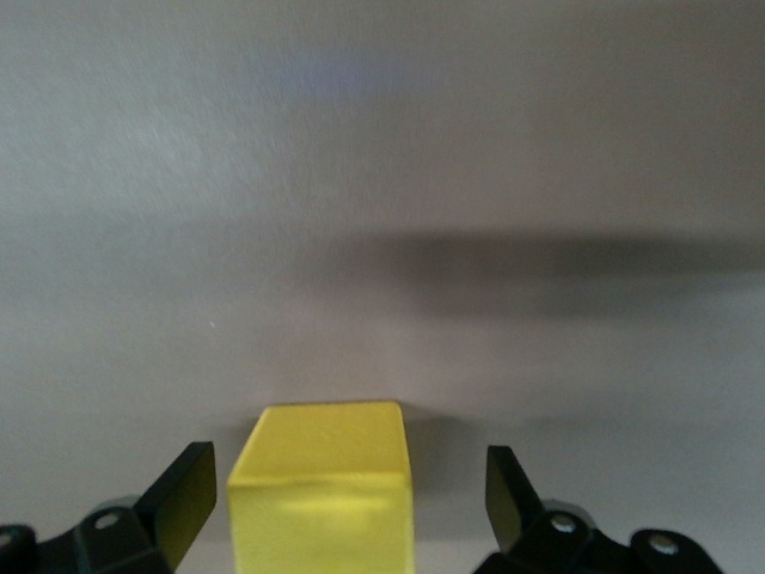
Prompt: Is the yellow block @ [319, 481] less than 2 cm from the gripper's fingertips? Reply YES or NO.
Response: NO

